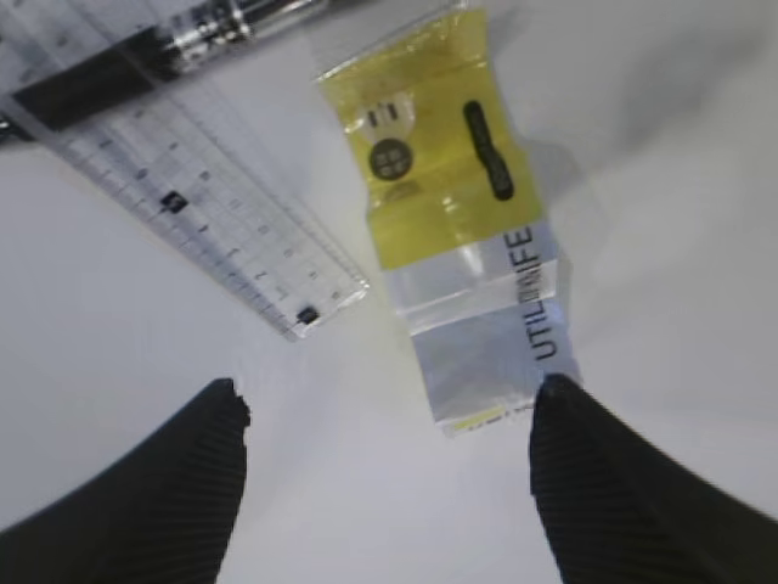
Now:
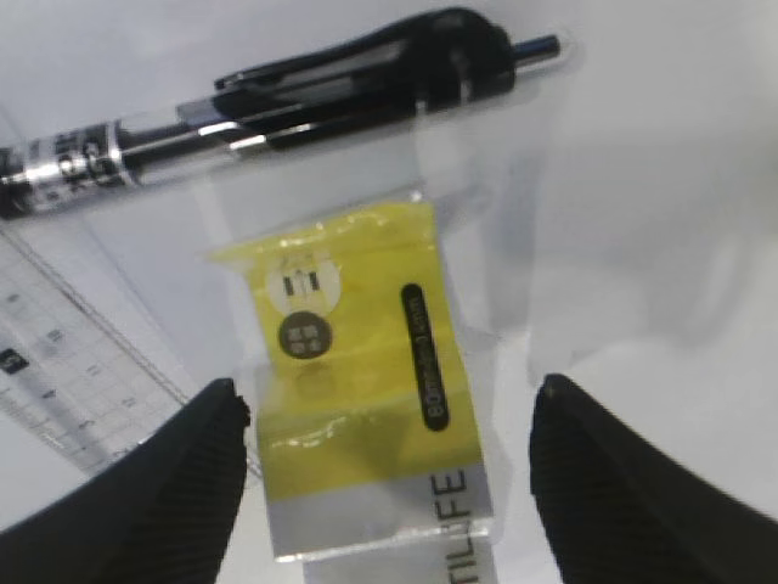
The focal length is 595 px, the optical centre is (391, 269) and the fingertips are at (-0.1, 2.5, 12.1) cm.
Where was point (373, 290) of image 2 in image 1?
[441, 111]
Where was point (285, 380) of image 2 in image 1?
[378, 195]
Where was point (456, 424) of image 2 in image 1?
[520, 193]
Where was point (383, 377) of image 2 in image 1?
[458, 174]
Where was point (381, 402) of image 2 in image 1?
[458, 187]
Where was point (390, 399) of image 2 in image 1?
[466, 185]
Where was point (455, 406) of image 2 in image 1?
[518, 181]
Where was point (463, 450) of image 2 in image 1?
[528, 212]
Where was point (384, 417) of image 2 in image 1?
[463, 199]
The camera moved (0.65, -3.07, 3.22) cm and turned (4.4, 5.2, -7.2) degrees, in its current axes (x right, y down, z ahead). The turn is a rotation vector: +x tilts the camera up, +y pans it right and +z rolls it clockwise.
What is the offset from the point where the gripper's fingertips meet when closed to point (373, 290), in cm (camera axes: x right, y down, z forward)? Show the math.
Same point in image 1: (441, 111)
Lens distortion: small
Without the rotation = (441, 111) rotated by (-4.4, -5.2, 7.2) degrees = (403, 164)
Shift in y = 164 - 290 = -126 px
Pixels from centre = 164 - 269 = -105 px
Depth = (focal length · move down - pixels from centre · move ahead) / shift = (595 · (-3.07) - (-105) · 3.22) / (-126) = (-1826.65 - (-338.1)) / (-126) = -1488.55 / (-126) = 11.8 cm
Right of the camera = (x - centre x) · depth / focal length = (373 - 391) · 11.8 / 595 = -0.4 cm
Down from the camera = (y - centre y) · depth / focal length = (290 - 269) · 11.8 / 595 = 0.4 cm
From the fingertips = (right, down, depth) - fingertips = (-0.4, 0.4, 11.8) - (-0.1, 2.5, 12.1) = (-0.3, -2.1, -0.3) cm
Between the fingers? no
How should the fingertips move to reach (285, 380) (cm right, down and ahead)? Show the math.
Same point in image 1: (378, 195)
Lens distortion: small
Without the rotation = (378, 195) rotated by (-4.4, -5.2, 7.2) degrees = (331, 236)
Shift in y = 236 - 380 = -144 px
Pixels from centre = 236 - 269 = -33 px
Depth = (focal length · move down - pixels from centre · move ahead) / shift = (595 · (-3.07) - (-33) · 3.22) / (-144) = (-1826.65 - (-106.26)) / (-144) = -1720.39 / (-144) = 11.9 cm
Right of the camera = (x - centre x) · depth / focal length = (285 - 391) · 11.9 / 595 = -2.1 cm
Down from the camera = (y - centre y) · depth / focal length = (380 - 269) · 11.9 / 595 = 2.2 cm
From the fingertips = (right, down, depth) - fingertips = (-2.1, 2.2, 11.9) - (-0.1, 2.5, 12.1) = (-2.0, -0.3, -0.2) cm
Between the fingers? maybe
